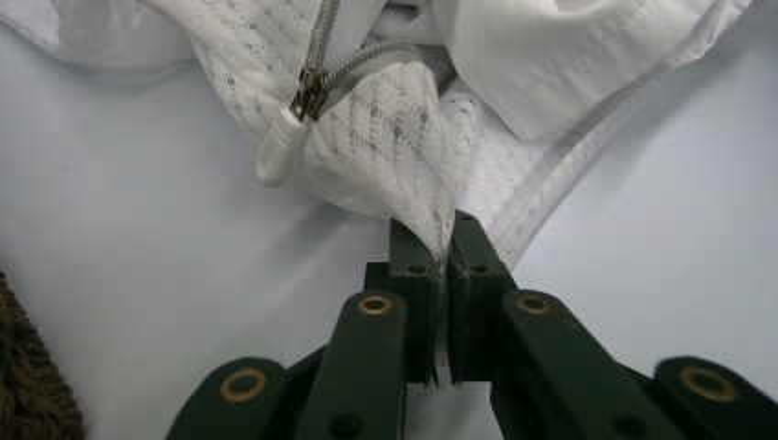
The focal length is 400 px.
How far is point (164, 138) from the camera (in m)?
0.134
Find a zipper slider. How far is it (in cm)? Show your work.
Pixel: (285, 142)
Edge pixels: (262, 181), (322, 74)
Size in pixels = √((322 − 262)² + (181 − 74)²) = 123 px
Actual size ≈ 2.6 cm
Depth = focal length × actual size ÷ size in pixels = 400 × 2.6 ÷ 123 = 8.5 cm
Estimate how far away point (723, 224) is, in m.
0.128
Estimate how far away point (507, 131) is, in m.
0.131
